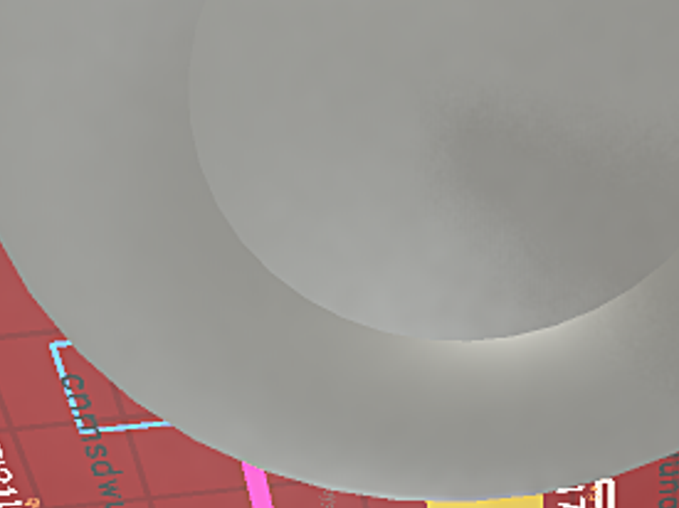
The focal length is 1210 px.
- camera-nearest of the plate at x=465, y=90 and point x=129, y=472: The plate at x=465, y=90
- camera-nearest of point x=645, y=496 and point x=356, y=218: Point x=356, y=218
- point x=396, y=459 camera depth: 15 inches
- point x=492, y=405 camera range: 14 inches
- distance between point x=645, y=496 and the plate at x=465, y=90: 7 inches
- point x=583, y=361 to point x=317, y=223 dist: 4 inches
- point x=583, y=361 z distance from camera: 14 inches
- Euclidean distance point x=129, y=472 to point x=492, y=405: 5 inches
